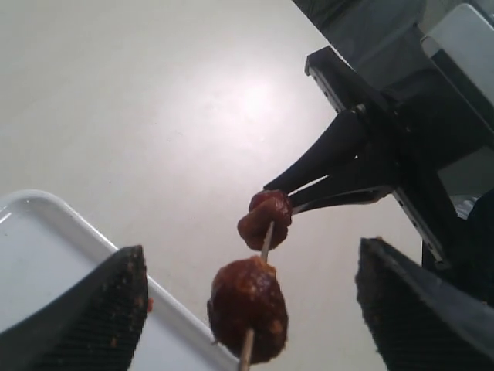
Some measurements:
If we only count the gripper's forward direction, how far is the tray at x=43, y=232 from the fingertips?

0.154 metres

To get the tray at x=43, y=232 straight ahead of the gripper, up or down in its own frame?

down

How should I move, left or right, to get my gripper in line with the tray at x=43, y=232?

left

